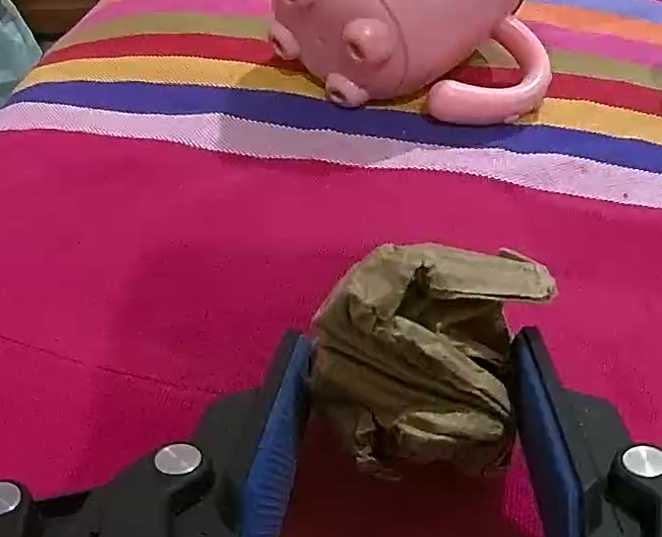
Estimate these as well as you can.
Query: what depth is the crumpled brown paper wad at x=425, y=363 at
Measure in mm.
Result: The depth of the crumpled brown paper wad at x=425, y=363 is 100 mm.
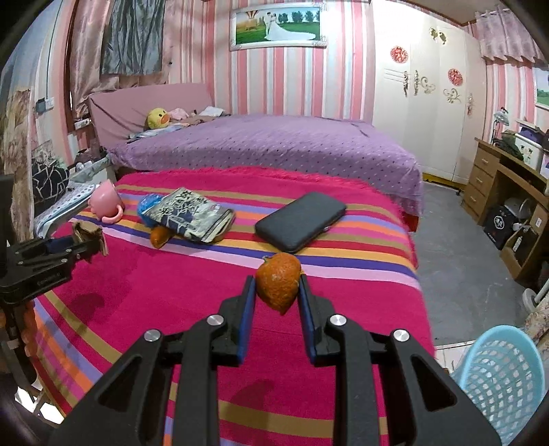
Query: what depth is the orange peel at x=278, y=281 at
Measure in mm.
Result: The depth of the orange peel at x=278, y=281 is 118 mm.
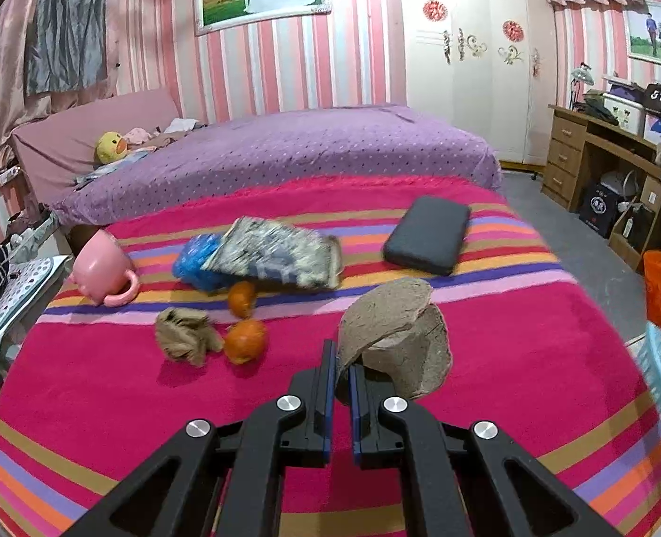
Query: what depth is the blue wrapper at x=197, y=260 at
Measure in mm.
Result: The depth of the blue wrapper at x=197, y=260 is 256 mm.
